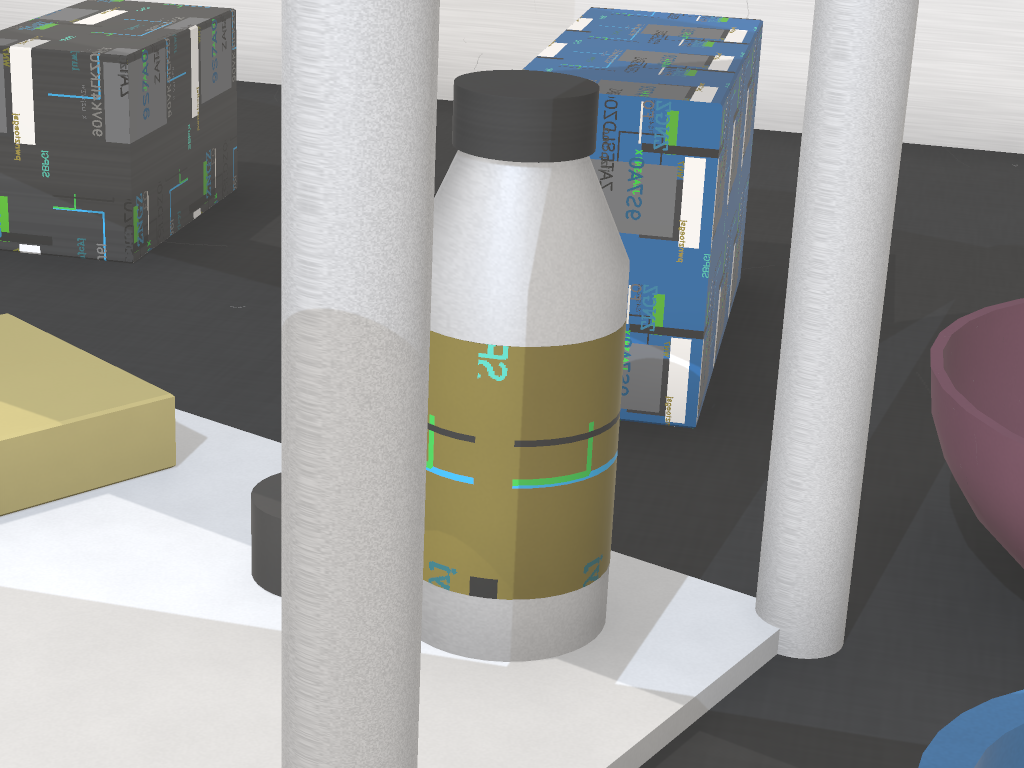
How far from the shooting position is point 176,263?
689 millimetres

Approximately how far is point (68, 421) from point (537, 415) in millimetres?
143

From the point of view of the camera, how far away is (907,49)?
37.7 cm

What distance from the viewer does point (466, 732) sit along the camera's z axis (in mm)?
372

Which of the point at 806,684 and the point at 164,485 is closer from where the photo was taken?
the point at 806,684

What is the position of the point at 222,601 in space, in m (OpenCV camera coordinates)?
(-0.066, 0.049, 0.421)

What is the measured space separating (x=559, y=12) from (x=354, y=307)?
0.737m

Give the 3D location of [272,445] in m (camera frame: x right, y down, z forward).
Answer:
(-0.066, 0.017, 0.509)

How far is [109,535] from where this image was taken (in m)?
0.451

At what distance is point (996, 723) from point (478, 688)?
0.402 feet

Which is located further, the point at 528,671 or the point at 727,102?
the point at 727,102

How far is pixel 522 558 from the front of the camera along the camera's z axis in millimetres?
392

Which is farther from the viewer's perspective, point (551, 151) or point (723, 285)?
point (723, 285)

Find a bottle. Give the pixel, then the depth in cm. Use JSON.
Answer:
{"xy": [522, 374], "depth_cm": 37.7}

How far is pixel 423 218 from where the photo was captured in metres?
0.251

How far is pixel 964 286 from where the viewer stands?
0.705 m

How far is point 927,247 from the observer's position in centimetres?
75.5
